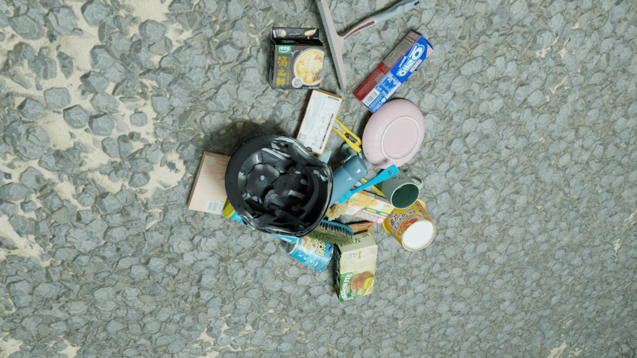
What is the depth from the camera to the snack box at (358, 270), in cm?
136.4
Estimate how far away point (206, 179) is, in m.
1.11
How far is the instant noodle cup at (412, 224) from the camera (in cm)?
133.7
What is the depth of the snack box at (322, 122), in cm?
111.1
